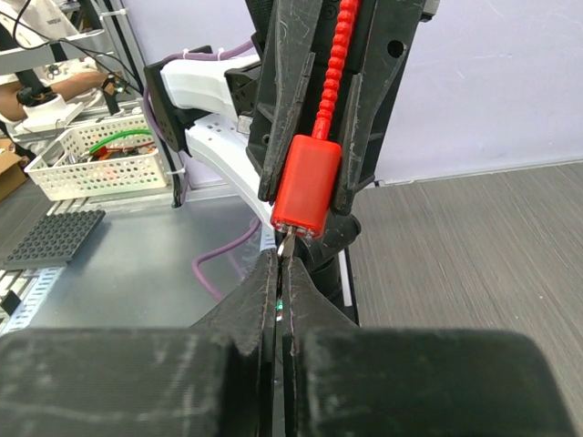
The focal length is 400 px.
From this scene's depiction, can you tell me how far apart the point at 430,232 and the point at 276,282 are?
51.7 cm

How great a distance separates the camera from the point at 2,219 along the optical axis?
2.394m

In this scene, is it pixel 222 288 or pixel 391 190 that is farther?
pixel 391 190

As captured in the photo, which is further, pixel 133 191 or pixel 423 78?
pixel 133 191

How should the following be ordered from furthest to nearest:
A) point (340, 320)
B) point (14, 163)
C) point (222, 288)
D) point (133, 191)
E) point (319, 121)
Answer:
point (14, 163) > point (133, 191) > point (222, 288) > point (319, 121) > point (340, 320)

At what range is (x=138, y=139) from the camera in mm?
958

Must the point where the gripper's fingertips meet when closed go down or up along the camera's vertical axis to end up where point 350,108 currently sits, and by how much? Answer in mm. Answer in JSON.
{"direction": "up", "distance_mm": 59}

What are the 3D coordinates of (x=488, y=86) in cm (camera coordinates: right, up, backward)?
(33.6, 22.6, -67.1)

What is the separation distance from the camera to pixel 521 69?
65.3 cm

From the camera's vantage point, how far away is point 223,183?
2.540 ft

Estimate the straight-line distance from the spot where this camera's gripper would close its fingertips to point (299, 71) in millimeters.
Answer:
76

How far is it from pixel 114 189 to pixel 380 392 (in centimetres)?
88.0

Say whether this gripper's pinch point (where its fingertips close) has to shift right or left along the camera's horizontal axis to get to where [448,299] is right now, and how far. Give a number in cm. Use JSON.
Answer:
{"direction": "right", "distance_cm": 19.8}

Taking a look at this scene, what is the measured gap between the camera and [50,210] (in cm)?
81.4

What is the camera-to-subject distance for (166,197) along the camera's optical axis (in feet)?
2.556

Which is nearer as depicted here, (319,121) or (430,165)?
(319,121)

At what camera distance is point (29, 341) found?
3.4cm

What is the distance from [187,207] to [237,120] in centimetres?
39.9

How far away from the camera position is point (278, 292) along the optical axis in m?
0.105

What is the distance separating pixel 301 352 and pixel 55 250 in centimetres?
74.1

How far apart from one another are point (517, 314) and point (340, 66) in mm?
429

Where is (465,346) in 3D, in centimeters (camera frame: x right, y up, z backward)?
(1.5, -1.1, -3.4)

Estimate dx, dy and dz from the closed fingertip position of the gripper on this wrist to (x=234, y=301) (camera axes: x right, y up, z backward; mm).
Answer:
(-10, -3, 53)

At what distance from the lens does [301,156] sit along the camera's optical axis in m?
0.130

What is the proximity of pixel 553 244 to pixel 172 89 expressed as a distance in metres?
0.535

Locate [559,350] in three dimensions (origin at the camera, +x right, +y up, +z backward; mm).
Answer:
(283, -139, -413)

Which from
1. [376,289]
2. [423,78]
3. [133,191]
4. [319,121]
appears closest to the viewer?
[319,121]
